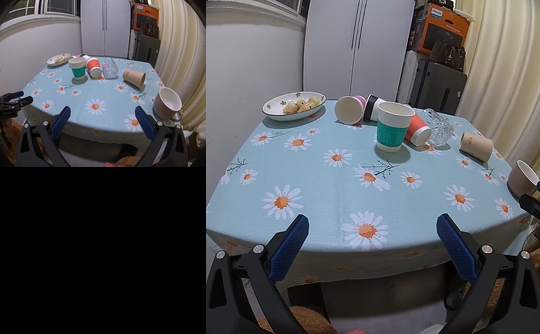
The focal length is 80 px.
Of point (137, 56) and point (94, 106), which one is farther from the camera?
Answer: point (137, 56)
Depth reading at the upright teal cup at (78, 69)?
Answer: That's 322 mm.
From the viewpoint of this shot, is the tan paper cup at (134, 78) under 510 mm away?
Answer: yes
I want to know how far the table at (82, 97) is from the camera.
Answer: 280 mm or so.
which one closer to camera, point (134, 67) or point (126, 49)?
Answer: Point (134, 67) is closer.
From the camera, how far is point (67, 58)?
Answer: I'd say 526 mm.
